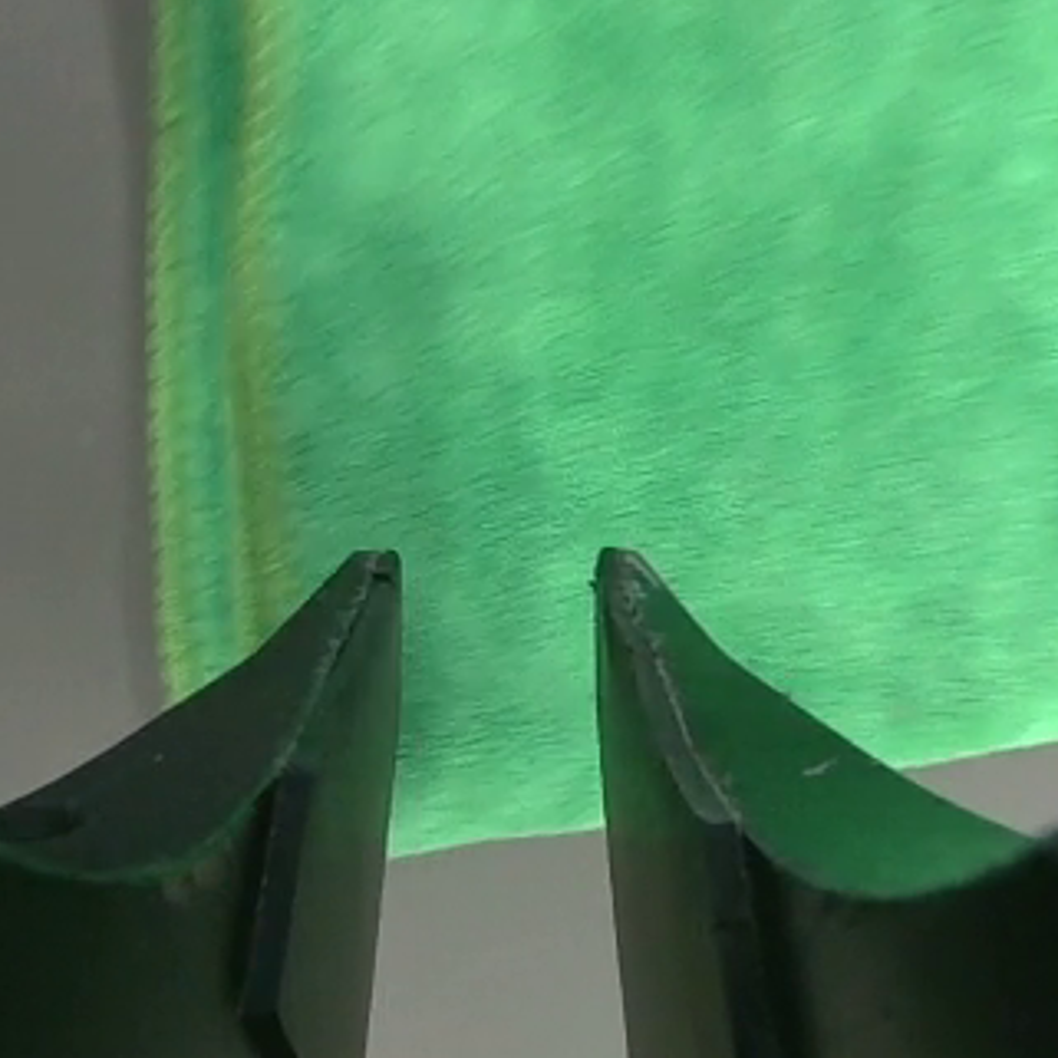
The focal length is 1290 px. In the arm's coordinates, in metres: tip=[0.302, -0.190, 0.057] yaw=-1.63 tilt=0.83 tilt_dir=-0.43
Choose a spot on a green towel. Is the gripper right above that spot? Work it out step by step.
Green towel: pixel (947, 219)
Where the gripper would land: (424, 540)
Gap right in the image ~ 0.083 m
Gap up in the image ~ 0.043 m
Image right, in the arm's axes = (cos(yaw), sin(yaw)) = (cos(-1.63), sin(-1.63)) = (-0.059, -0.998)
Image up, in the arm's axes = (-sin(yaw), cos(yaw)) = (0.998, -0.059)
Move = gap right * image right + gap up * image up = 0.083 * (-0.059, -0.998) + 0.043 * (0.998, -0.059) = (0.038, -0.085) m
Goal = tip + move = (0.302, -0.190) + (0.038, -0.085) = (0.340, -0.275) m
Length of the move = sqrt(0.038**2 + (-0.085)**2) = 0.093 m
Lined up (within 0.02 m)? 0.093 >= 0.02, so no
